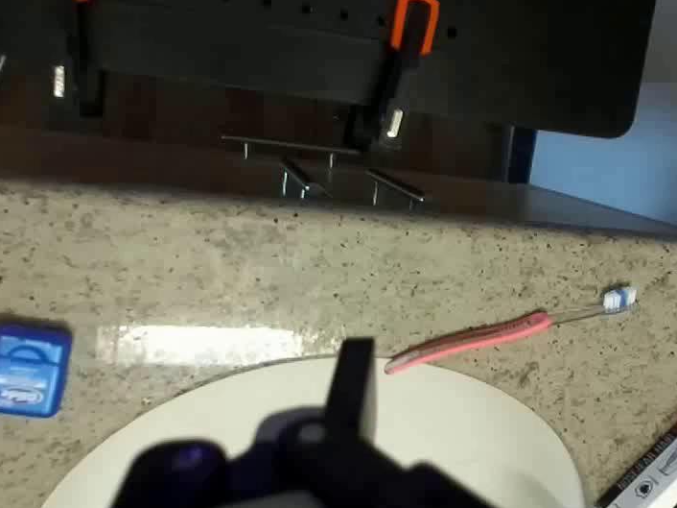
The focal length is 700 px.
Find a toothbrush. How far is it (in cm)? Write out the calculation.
Location: (507, 331)
Edges: (386, 364), (636, 295)
Span in pixels = √((636 - 386)² + (364 - 295)²) = 259 px
True span ≈ 19.7 cm
Depth = focal length × true span / span in pixels = 700 × 19.7 / 259 = 53.2 cm
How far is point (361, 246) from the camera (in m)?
0.46
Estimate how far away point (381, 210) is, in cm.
46.1
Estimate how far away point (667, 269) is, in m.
0.54
